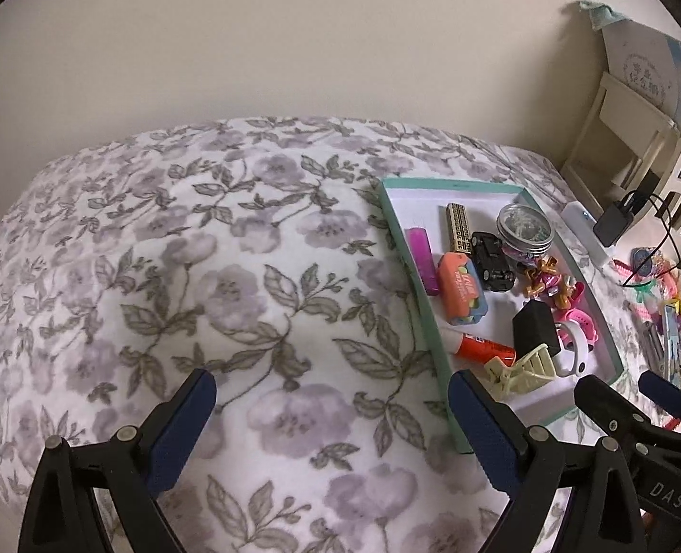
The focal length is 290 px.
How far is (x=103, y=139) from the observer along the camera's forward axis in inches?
17.82

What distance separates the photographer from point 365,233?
0.309 m

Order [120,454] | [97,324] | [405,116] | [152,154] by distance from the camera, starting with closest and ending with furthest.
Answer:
[120,454]
[97,324]
[152,154]
[405,116]

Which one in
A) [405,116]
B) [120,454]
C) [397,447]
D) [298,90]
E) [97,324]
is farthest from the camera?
[405,116]

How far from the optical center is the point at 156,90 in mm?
407

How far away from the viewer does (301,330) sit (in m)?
0.240

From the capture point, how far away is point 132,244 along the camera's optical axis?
283mm

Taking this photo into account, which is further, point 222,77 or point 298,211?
point 222,77

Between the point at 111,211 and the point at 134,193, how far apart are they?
44mm

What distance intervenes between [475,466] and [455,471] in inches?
0.71

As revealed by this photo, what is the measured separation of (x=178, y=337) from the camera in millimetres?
225

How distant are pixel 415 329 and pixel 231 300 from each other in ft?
0.543

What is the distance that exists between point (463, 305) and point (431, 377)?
67 millimetres

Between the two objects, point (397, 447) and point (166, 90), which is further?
point (166, 90)

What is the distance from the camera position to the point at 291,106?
0.471 meters

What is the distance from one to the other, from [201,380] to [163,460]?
0.122 feet

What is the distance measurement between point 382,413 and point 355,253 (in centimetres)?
15.6

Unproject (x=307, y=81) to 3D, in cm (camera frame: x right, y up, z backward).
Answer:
(-5.4, 34.6, -43.6)

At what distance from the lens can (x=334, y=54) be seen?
0.399 metres

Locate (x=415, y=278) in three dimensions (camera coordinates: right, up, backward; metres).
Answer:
(0.066, -0.002, -0.251)

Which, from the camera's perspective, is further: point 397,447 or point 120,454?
point 397,447

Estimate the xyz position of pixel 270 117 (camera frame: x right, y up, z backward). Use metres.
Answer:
(-0.124, 0.290, -0.468)

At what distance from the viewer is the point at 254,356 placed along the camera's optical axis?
22.3cm
